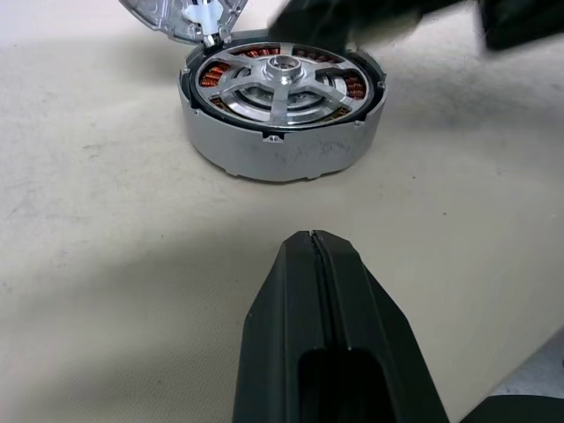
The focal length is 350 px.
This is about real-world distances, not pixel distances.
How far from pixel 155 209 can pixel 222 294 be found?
0.047 m

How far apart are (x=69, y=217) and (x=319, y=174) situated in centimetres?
10.1

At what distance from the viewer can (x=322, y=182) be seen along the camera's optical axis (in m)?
0.152

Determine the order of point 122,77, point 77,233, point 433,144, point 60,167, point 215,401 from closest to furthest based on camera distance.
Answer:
point 215,401 → point 77,233 → point 60,167 → point 433,144 → point 122,77

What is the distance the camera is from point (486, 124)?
185 mm

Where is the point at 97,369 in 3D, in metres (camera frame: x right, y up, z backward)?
(-0.053, -0.045, -0.099)

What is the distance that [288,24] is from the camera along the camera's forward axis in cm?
13.7

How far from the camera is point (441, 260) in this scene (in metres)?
0.129

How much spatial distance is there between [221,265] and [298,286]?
59 mm

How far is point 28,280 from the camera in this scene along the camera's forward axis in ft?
0.378

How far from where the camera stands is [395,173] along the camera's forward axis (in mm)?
158

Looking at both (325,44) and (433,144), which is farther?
(433,144)

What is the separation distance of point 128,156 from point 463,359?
0.153 meters

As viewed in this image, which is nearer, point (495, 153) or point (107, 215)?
point (107, 215)

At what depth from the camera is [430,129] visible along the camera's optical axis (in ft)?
0.590

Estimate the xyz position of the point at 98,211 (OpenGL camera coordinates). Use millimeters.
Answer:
(-72, 0, -135)

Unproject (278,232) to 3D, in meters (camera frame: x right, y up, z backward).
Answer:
(-0.001, -0.008, -0.134)

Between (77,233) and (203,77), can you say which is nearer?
(77,233)

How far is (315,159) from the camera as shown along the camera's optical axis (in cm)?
14.3

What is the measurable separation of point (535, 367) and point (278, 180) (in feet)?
0.361

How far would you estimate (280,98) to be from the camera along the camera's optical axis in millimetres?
149

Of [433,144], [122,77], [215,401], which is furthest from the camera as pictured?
[122,77]

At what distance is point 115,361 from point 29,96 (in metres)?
0.158
